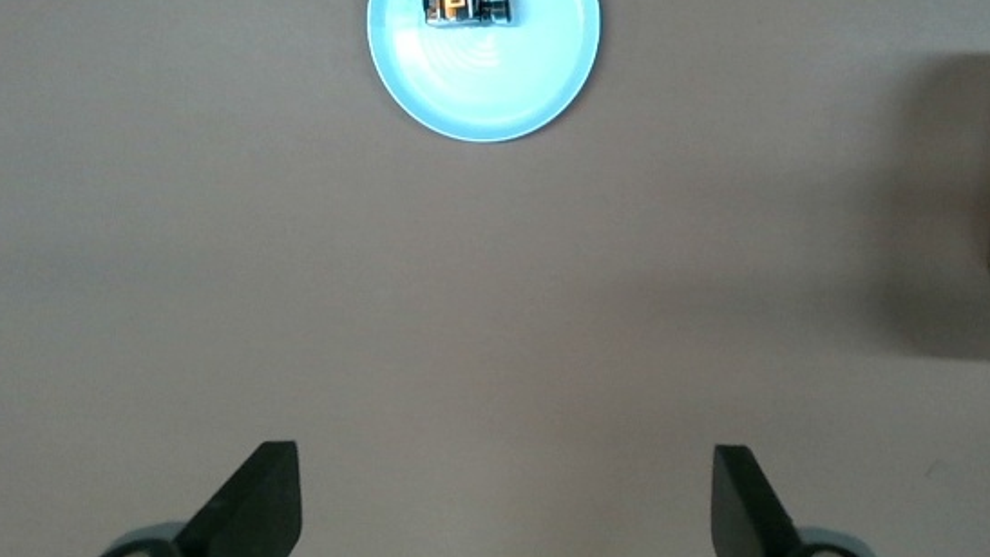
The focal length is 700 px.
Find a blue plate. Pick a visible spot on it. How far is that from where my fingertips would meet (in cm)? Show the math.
Where the fingertips would meet: at (506, 484), depth ≈ 16.4 cm
Blue plate: at (482, 84), depth ≈ 57.6 cm
Forward = object depth − fingertip depth = 57.6 − 16.4 = 41.2 cm
Right of the fingertips ≈ -4.6 cm
Down from the fingertips ≈ -17.3 cm
Distance = √(forward² + right² + down²) = √(41.2² + (-4.6)² + (-17.3)²) = 44.9 cm
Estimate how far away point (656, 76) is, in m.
0.574
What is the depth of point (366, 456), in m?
0.639
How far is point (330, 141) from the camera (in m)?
0.594
